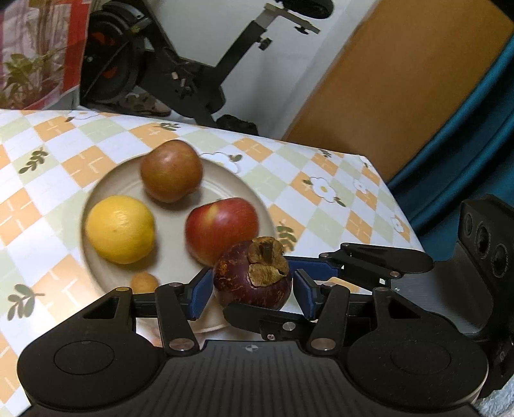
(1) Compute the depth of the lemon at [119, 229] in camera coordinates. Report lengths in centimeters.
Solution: Approx. 15.4 centimeters
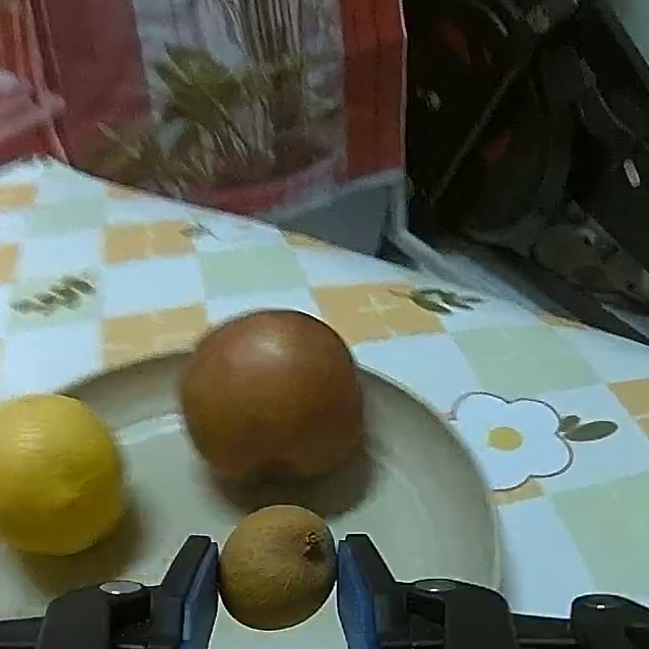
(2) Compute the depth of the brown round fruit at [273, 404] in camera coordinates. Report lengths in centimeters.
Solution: Approx. 24.4 centimeters
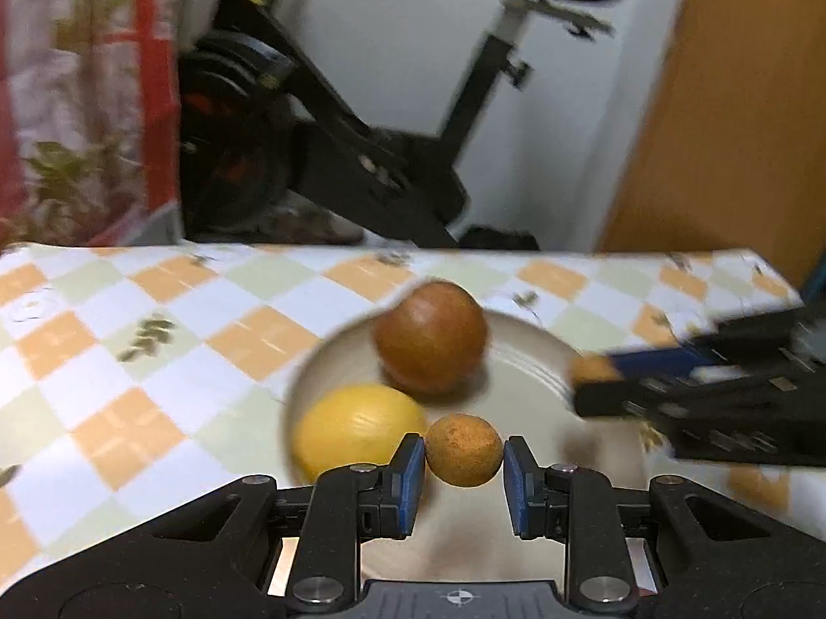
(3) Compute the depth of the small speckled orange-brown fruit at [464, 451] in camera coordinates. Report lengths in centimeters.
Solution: Approx. 14.8 centimeters
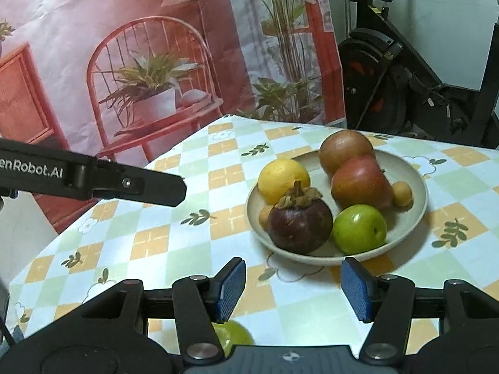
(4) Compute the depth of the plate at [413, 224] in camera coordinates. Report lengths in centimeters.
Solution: Approx. 26.1 centimeters
